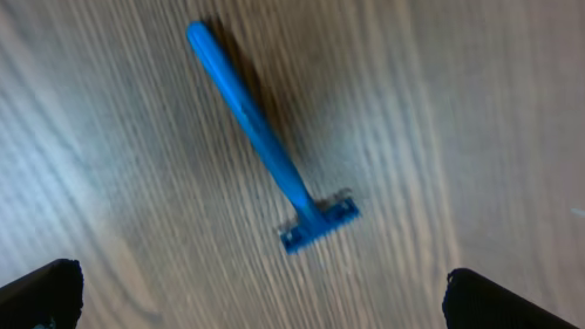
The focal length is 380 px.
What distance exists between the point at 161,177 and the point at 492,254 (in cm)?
17.5

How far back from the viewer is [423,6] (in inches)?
6.58

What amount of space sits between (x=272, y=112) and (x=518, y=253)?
0.493 ft

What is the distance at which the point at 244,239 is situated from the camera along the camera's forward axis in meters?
0.19

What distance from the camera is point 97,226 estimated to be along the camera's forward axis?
183 millimetres

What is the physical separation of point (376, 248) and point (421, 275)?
1.19 inches

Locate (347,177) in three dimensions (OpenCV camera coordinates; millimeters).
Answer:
(26, 6, 188)

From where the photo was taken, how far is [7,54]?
0.506 ft

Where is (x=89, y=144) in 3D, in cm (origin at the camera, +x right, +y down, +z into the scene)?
(-9.5, -0.9, 17.0)

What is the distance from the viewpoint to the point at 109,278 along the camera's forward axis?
0.631 ft

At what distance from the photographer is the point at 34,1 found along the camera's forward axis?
0.490 feet

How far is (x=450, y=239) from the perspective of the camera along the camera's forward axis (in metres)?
0.20

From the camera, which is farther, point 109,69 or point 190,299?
point 190,299

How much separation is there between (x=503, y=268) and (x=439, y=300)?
0.04 meters

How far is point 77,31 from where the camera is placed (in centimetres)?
15.5

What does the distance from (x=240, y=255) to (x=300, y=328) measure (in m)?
0.06

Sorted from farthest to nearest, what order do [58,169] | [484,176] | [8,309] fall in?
[484,176] → [58,169] → [8,309]

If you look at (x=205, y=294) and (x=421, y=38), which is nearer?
(x=421, y=38)

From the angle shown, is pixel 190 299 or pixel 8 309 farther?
pixel 190 299

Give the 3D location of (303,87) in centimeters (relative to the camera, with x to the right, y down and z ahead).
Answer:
(0.5, -3.5, 17.2)

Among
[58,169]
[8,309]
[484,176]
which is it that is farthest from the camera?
[484,176]

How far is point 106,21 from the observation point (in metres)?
0.15

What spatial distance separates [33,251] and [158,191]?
2.89 inches
